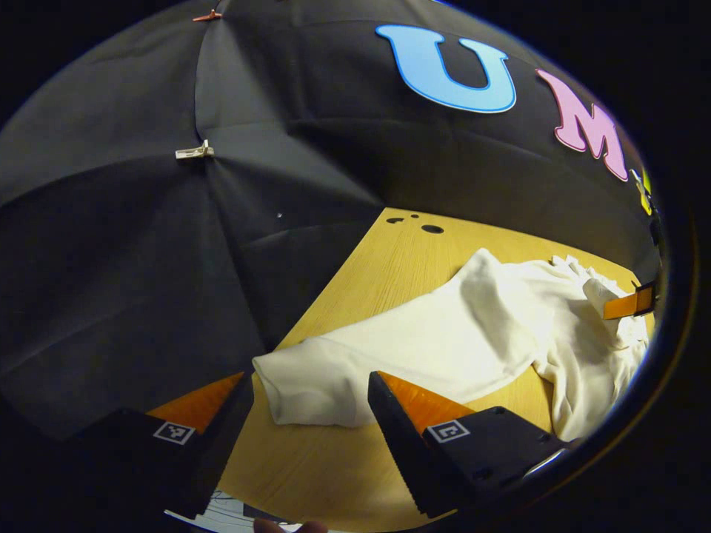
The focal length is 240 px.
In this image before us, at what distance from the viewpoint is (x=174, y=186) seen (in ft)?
1.248

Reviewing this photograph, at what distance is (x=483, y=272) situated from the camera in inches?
12.20

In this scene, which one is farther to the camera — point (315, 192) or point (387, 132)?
point (315, 192)

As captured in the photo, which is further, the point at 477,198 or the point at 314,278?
the point at 314,278

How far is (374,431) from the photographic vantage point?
15.2 centimetres

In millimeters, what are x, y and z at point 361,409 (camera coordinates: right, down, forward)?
(11, 128, 158)

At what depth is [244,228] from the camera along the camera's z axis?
56.1cm

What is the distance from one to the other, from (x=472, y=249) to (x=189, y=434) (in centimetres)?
54.8

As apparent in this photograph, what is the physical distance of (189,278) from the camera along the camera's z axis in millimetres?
460

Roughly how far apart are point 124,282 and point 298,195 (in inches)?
20.25

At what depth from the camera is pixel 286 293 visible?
69.5 centimetres

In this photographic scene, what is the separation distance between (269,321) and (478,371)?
0.622m

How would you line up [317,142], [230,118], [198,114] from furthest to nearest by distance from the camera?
[317,142]
[230,118]
[198,114]

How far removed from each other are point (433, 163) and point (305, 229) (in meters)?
0.420

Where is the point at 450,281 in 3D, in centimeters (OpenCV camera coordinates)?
(14.7, 2.5, 34.3)

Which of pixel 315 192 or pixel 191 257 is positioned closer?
pixel 191 257

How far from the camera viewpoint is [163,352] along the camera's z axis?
0.402m

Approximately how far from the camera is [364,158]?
1.930ft

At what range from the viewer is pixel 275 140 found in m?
0.523

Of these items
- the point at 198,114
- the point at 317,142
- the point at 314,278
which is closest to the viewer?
the point at 198,114

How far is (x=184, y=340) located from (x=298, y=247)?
0.436m

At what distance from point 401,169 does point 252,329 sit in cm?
66.7

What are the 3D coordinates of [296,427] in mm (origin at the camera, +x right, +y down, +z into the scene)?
(-41, 152, 150)
